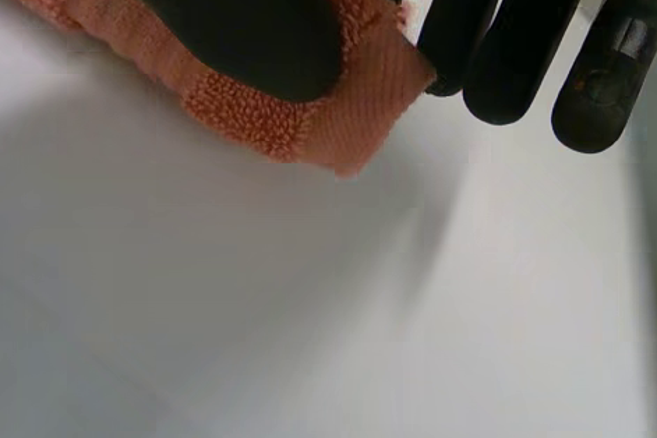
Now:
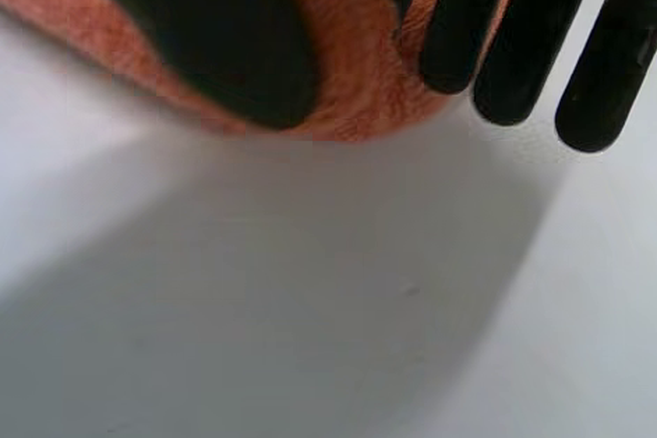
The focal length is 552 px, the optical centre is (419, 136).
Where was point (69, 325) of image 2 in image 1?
out of view
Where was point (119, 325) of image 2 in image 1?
out of view
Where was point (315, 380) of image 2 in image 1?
out of view
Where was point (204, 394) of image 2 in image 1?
out of view
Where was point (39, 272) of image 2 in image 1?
out of view
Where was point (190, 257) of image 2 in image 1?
out of view
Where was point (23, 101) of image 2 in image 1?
out of view
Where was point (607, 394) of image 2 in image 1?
out of view
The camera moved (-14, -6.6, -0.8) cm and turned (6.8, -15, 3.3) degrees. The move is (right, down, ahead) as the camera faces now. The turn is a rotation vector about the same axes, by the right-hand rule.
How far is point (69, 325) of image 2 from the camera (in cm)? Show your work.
In image 1: out of view, so can't triangulate
Depth by eye ~ 9.5 cm
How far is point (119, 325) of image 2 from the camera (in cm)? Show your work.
In image 1: out of view, so can't triangulate
Depth by eye ~ 9.8 cm
